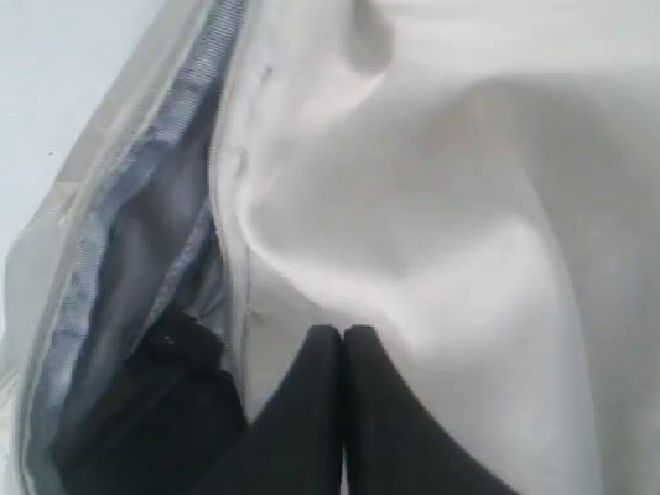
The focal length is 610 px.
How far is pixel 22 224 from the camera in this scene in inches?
14.76

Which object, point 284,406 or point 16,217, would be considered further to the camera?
point 16,217

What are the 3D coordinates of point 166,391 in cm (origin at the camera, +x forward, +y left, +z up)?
(21.2, 5.5, -4.9)

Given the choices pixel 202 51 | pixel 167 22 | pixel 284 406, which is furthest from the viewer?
pixel 167 22

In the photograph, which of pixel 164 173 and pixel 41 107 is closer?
pixel 164 173

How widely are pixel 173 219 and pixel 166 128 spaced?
0.111ft

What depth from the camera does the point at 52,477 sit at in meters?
0.192

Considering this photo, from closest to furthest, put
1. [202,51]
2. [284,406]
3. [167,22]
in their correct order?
[284,406] → [202,51] → [167,22]

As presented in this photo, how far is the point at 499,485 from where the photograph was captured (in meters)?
0.069

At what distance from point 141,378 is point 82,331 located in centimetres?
3.5

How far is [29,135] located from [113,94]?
0.067 meters

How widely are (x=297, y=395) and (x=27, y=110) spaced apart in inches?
13.96

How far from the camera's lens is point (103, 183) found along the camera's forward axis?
0.177 m

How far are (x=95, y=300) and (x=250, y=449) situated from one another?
12.2 centimetres

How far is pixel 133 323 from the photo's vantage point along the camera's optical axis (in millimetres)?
206

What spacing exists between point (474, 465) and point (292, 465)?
0.069 ft

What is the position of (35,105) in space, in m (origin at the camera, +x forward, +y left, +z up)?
(0.375, 0.181, 0.088)

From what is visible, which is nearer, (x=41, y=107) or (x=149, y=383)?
(x=149, y=383)

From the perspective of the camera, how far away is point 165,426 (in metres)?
0.209

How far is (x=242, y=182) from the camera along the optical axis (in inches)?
8.06

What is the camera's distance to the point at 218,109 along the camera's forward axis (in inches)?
7.48

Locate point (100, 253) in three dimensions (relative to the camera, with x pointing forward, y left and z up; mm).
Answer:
(179, 67, -1)

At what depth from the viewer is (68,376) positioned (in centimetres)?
18.8
